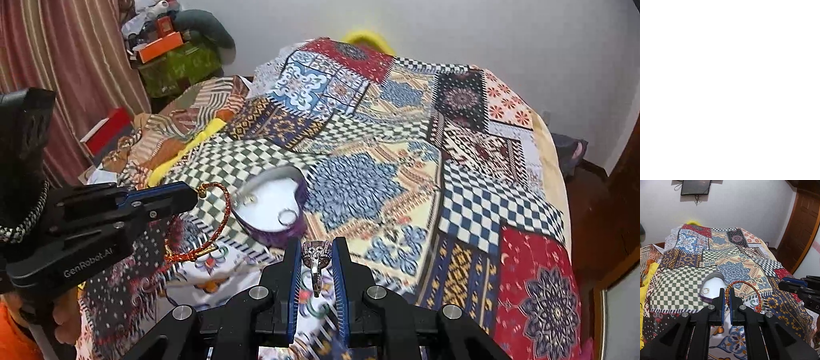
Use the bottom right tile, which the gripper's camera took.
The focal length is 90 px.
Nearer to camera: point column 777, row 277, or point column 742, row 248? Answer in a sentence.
That would be point column 777, row 277.
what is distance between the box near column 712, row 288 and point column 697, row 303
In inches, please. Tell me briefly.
Estimated: 2.6 in.
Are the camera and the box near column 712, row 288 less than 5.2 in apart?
no
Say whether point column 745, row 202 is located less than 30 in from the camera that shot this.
no
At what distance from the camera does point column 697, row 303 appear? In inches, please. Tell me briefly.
Looks like 8.7 in.
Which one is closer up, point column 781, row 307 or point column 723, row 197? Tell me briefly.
Point column 781, row 307, by the look of it.
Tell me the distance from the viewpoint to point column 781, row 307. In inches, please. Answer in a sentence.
It's roughly 8.1 in from the lens.
